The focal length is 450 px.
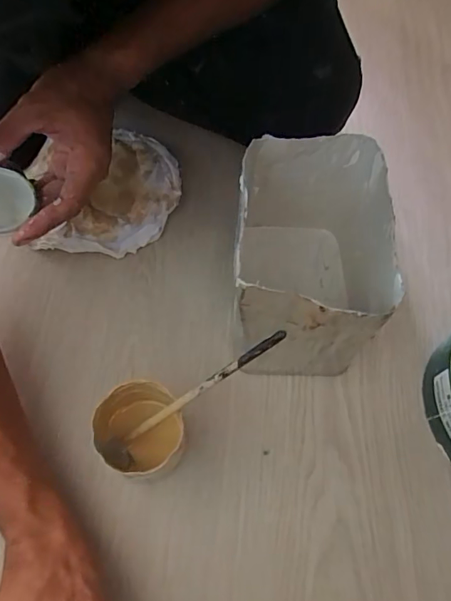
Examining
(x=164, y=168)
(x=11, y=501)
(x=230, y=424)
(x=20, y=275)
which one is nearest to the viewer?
(x=11, y=501)

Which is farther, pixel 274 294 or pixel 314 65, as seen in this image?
pixel 314 65

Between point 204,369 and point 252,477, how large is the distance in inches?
3.96

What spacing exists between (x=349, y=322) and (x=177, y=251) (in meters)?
0.215

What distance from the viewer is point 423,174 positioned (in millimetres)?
543

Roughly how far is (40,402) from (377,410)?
0.292 metres

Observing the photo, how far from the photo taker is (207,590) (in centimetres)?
32.5

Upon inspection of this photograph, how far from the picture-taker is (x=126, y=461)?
347mm

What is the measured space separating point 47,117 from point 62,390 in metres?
0.223

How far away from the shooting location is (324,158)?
0.382 meters

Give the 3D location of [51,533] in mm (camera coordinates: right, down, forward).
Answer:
(-111, 149, 287)

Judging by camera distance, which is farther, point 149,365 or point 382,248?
point 149,365

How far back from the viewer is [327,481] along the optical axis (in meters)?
0.365

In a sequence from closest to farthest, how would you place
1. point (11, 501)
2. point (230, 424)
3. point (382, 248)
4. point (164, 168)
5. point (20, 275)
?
point (11, 501), point (382, 248), point (230, 424), point (20, 275), point (164, 168)

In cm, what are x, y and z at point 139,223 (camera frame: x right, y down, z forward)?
(-8.8, -7.9, 45.9)

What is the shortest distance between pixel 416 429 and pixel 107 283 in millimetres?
313

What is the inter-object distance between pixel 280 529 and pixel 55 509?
0.550 feet

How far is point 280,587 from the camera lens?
32.9cm

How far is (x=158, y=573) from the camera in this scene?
0.330m

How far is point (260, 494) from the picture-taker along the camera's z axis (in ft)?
1.176

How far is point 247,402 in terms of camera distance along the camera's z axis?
1.288 feet

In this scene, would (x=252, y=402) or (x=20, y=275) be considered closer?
(x=252, y=402)

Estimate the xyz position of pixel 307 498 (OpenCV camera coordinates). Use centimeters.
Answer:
(6.5, 15.8, 35.8)
